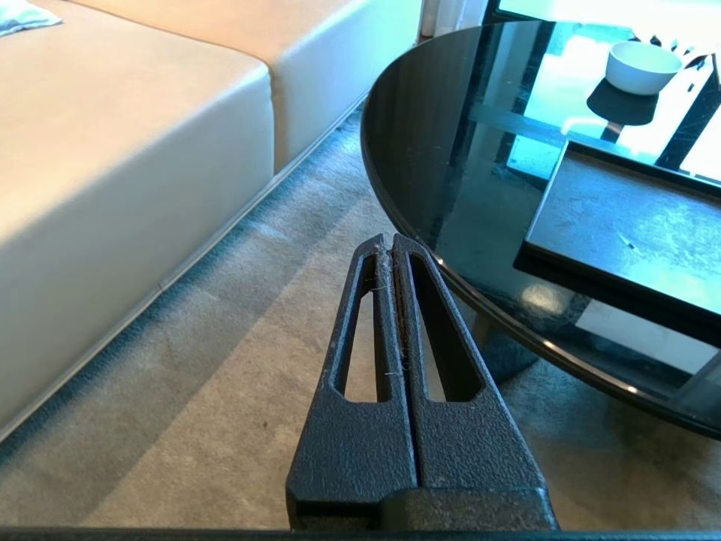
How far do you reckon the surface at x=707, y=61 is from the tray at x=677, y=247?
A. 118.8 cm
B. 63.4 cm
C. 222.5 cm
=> B
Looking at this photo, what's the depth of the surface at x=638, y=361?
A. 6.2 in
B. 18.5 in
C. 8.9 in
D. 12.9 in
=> B
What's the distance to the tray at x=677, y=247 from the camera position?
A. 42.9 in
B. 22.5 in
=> B
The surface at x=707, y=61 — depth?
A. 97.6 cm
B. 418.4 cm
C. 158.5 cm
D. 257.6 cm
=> A
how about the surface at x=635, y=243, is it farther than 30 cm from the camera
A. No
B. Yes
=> B
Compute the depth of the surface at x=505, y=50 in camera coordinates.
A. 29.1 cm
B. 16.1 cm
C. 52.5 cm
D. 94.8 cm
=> D
